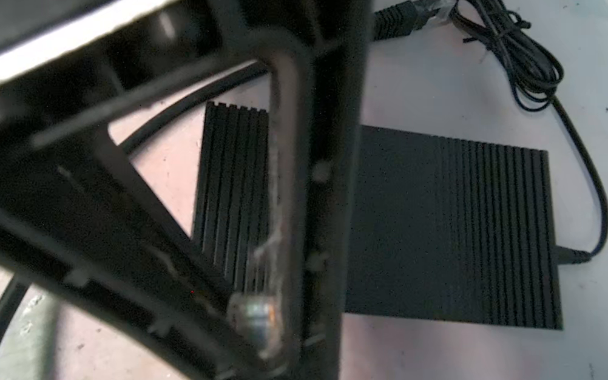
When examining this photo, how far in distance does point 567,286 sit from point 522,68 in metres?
0.100

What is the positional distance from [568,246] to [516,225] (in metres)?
0.032

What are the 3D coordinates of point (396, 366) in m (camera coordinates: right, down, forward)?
(0.037, 0.067, 0.179)

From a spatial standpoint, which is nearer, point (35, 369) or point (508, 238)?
point (35, 369)

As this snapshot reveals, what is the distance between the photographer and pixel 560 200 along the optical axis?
0.217 m

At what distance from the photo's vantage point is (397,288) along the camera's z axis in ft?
0.595

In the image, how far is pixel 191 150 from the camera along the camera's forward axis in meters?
0.169

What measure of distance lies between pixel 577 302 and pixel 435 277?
7.3 centimetres

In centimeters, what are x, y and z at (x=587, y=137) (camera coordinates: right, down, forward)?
(14.4, -2.6, 22.9)

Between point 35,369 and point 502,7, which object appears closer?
point 35,369

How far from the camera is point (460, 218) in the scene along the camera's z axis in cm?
19.7

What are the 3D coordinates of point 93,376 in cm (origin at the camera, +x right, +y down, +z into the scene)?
(-7.7, 6.3, 14.5)

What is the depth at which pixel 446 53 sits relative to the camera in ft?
0.701

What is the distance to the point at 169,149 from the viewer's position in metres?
0.166

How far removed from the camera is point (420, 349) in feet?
0.600

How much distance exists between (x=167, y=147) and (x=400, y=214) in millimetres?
105

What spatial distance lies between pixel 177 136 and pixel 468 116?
141mm

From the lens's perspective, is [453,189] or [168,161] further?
[453,189]

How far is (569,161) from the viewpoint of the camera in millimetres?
223

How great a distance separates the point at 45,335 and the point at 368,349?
0.125 meters

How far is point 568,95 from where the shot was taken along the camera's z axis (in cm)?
23.0
